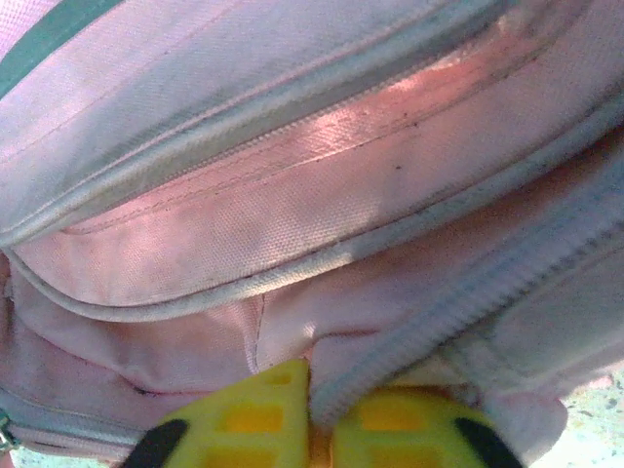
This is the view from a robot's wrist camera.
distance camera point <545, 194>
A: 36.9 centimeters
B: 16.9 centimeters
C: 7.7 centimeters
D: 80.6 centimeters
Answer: C
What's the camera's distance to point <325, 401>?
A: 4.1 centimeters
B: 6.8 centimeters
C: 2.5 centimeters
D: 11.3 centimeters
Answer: B
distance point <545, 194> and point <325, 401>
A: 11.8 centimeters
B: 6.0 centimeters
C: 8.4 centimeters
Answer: B
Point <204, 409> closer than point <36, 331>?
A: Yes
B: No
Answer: A
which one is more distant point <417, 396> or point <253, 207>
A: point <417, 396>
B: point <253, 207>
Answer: B
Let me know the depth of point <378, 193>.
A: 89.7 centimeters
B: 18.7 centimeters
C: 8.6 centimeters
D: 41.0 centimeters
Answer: C
